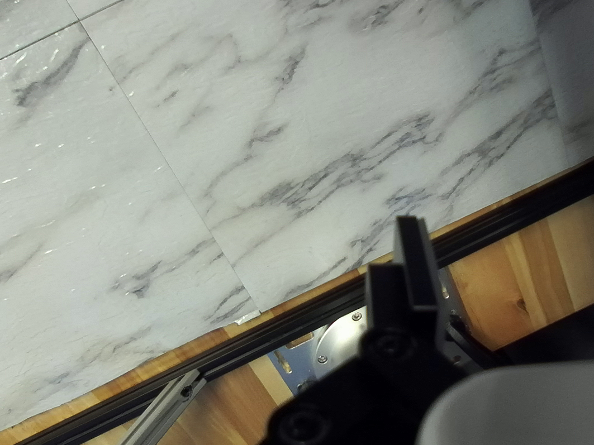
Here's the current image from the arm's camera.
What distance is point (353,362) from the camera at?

approximately 107 millimeters

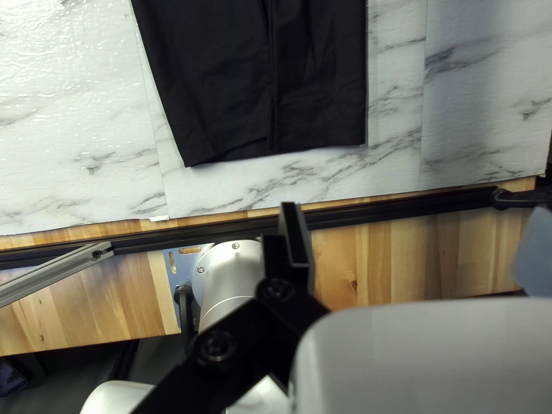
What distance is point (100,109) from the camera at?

approximately 434 millimeters

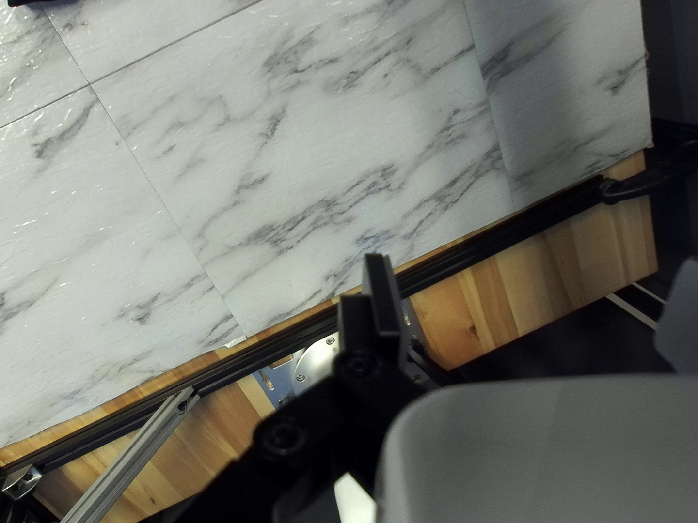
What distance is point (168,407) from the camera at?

approximately 507 millimeters

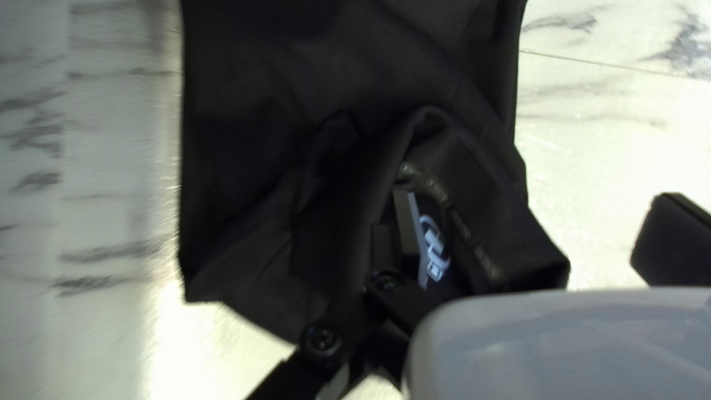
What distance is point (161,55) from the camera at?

approximately 280 millimeters

